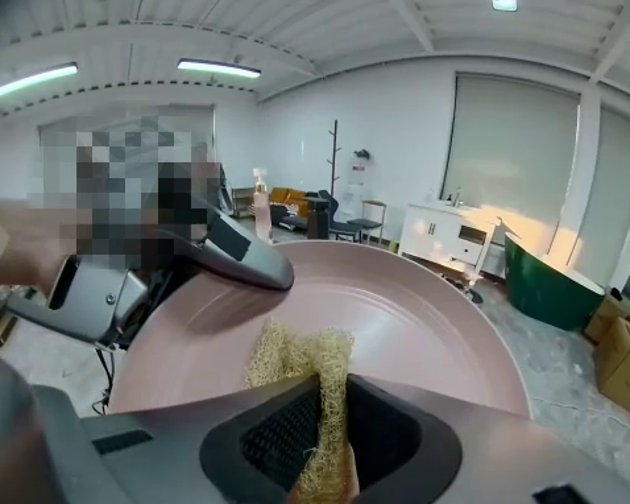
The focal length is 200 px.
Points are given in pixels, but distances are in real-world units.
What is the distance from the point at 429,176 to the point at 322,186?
70.26 inches

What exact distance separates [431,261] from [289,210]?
92.41 inches

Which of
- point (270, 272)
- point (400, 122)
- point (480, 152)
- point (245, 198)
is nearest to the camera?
point (270, 272)

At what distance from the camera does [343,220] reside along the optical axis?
9.758 ft

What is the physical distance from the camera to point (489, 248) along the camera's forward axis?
1.89m

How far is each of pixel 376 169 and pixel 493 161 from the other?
1.56 metres

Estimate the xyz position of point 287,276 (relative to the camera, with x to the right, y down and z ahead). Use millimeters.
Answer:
(-21, 19, 154)

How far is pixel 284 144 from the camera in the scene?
389.4 cm

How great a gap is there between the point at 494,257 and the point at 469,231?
2.171 ft

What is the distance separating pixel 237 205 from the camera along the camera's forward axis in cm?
437.1

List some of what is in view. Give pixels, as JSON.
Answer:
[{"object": "loofah scrubber", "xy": [298, 354]}]

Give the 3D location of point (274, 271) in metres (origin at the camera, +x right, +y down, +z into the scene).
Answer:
(-0.030, 0.014, 0.145)

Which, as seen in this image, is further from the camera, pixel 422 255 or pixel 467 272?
pixel 422 255

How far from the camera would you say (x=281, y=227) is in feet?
11.49

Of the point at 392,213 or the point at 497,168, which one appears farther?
the point at 392,213

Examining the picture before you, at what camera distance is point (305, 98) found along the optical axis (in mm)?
3279

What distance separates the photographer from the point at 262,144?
436.6 centimetres

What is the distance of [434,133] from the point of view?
212.5 centimetres
